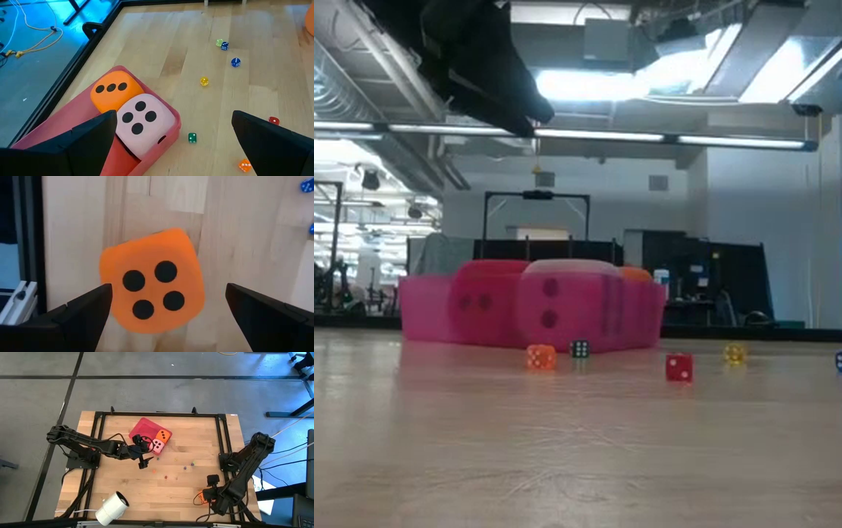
Distance from the fingertips to the orange die seen at (x=116, y=90): 19.5 cm.
Projected onto the approach axis, the distance from the fingertips to the pink die seen at (x=142, y=119) comes to 11.3 cm.
With the gripper as reference, the pink die seen at (x=142, y=119) sits to the left.
To bring the jaws onto the pink die seen at (x=142, y=119) vertically in the wrist view, the gripper should travel 7.0 cm down.
